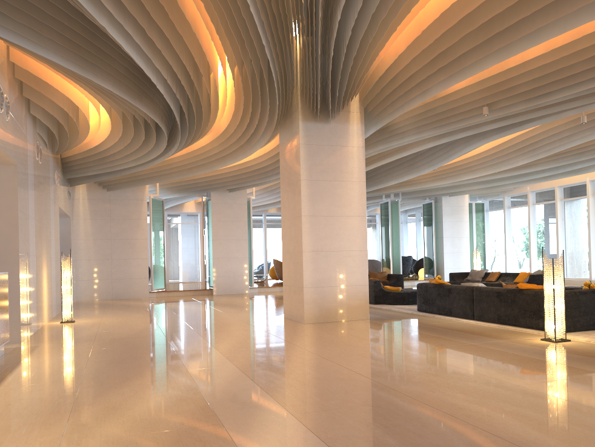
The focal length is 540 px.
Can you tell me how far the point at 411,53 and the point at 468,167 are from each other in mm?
9413

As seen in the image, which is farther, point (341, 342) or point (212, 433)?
point (341, 342)

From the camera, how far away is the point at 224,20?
6612mm

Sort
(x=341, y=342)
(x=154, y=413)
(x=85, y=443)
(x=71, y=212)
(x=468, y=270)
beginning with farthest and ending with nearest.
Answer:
(x=468, y=270), (x=71, y=212), (x=341, y=342), (x=154, y=413), (x=85, y=443)

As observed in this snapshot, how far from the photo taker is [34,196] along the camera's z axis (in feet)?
31.5

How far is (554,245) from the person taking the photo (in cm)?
1921

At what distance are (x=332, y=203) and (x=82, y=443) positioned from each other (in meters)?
6.77

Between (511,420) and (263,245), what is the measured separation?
23.7 meters

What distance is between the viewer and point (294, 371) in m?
5.27

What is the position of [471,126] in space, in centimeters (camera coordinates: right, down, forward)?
(342, -191, 1060)

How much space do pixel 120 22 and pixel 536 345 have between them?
232 inches

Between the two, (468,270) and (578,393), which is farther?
(468,270)

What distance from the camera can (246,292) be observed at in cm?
1869

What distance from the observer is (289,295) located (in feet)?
33.0

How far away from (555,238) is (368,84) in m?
13.2

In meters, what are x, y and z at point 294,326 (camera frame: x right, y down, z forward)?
(-0.06, 1.72, 8.90)

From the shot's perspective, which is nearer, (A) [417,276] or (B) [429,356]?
(B) [429,356]

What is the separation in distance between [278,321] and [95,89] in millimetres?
4878

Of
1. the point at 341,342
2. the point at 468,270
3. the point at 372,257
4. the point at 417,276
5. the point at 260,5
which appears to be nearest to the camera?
the point at 260,5

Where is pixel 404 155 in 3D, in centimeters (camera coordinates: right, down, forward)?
(253, -160, 1275)

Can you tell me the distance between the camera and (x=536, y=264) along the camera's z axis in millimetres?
20035

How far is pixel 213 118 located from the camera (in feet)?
36.7

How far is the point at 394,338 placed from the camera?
7.22 m
